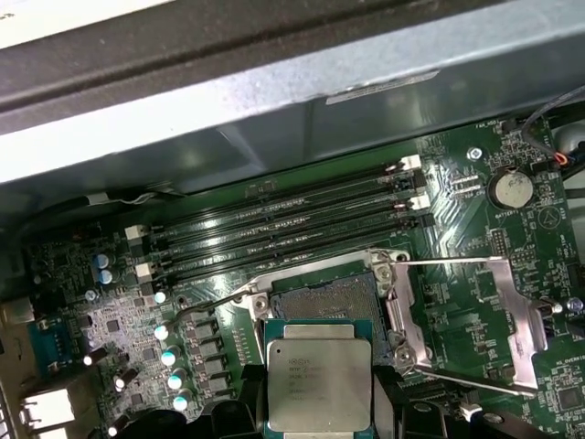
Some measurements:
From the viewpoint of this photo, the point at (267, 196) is 8 in away.
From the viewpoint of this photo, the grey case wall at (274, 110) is 2 in away.
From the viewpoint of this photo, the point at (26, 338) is 8 in away.
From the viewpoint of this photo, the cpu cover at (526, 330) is 6 in away.
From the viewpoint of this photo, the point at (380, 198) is 8 in away.
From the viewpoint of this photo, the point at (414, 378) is 8 in away.
